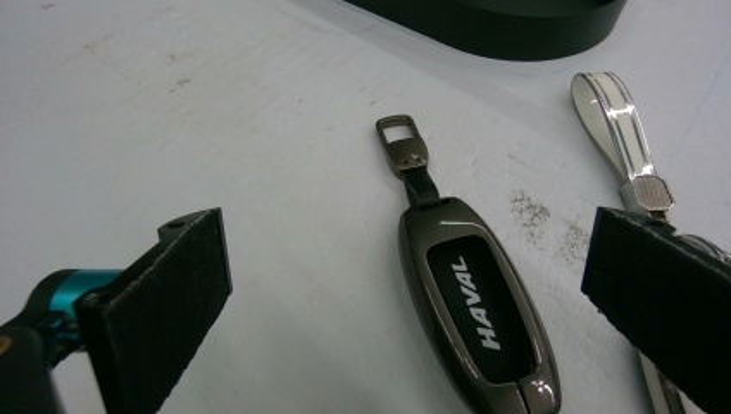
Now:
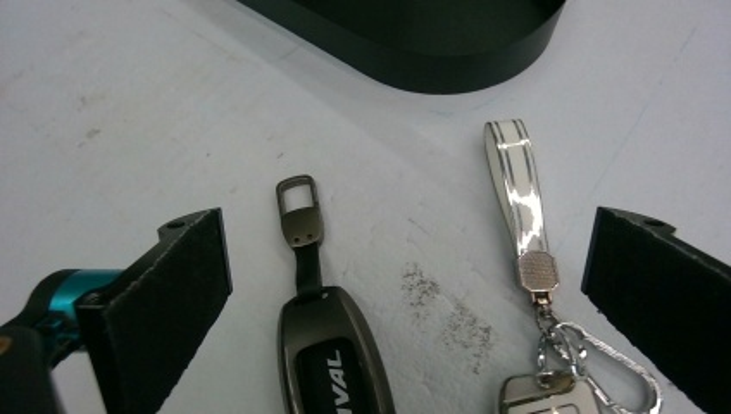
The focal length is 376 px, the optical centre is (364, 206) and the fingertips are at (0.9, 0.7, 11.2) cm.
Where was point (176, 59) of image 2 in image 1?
[262, 28]
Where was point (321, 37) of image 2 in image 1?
[404, 11]
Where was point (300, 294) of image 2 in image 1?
[417, 205]
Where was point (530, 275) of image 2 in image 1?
[644, 195]
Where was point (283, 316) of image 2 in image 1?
[405, 222]
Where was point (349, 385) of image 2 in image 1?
[479, 286]
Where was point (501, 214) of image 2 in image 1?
[599, 152]
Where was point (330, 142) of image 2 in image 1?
[420, 93]
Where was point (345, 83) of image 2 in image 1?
[428, 51]
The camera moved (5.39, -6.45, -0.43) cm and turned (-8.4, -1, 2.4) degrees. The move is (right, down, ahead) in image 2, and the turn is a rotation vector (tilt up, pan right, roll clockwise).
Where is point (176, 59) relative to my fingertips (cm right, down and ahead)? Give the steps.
In image 1: (262, 28)
Lens distortion: small
Corrected for the turn = (262, 28) rotated by (8.4, 1, -2.4) degrees = (251, -39)
Shift in y = -39 - 59 = -98 px
Pixels from centre = -39 - 206 = -245 px
Depth = (focal length · move down - pixels from centre · move ahead) / shift = (376 · (-6.45) - (-245) · (-0.43)) / (-98) = (-2425.2 - 105.35) / (-98) = -2530.55 / (-98) = 25.8 cm
Right of the camera ≈ -13.0 cm
Down from the camera ≈ -10.2 cm
Offset = (right, down, depth) - fingertips = (-13.0, -10.2, 25.8) - (0.9, 0.7, 11.2) = (-13.9, -10.9, 14.6) cm
Between the fingers? no
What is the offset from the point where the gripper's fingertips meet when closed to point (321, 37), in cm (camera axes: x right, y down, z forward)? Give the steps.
In image 1: (404, 11)
Lens distortion: small
Corrected for the turn = (404, 11) rotated by (8.4, 1, -2.4) degrees = (405, -68)
Shift in y = -68 - 37 = -105 px
Pixels from centre = -68 - 206 = -274 px
Depth = (focal length · move down - pixels from centre · move ahead) / shift = (376 · (-6.45) - (-274) · (-0.43)) / (-105) = (-2425.2 - 117.82) / (-105) = -2543.02 / (-105) = 24.2 cm
Right of the camera = (x - centre x) · depth / focal length = (321 - 364) · 24.2 / 376 = -2.8 cm
Down from the camera = (y - centre y) · depth / focal length = (37 - 206) · 24.2 / 376 = -10.9 cm
Offset = (right, down, depth) - fingertips = (-2.8, -10.9, 24.2) - (0.9, 0.7, 11.2) = (-3.7, -11.6, 13.0) cm
Between the fingers? no
